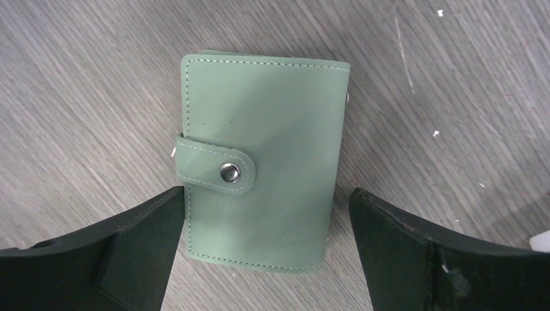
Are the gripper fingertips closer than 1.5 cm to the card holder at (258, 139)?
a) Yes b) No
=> b
